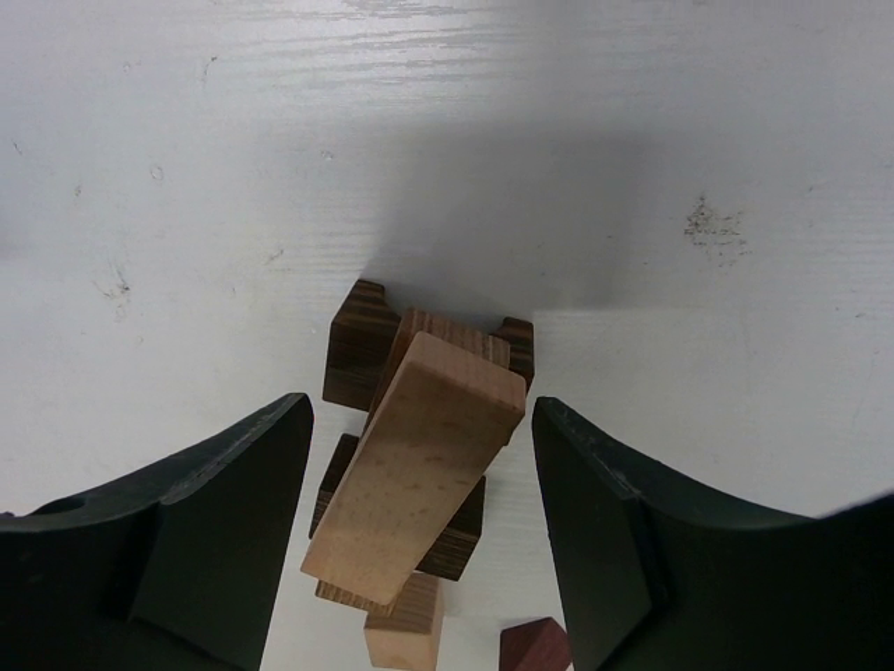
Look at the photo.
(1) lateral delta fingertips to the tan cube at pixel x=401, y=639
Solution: Left 1.1cm
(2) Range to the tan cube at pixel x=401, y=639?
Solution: 23.2cm
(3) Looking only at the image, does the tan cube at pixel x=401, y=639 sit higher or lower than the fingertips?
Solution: Lower
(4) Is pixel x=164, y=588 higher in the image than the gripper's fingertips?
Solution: No
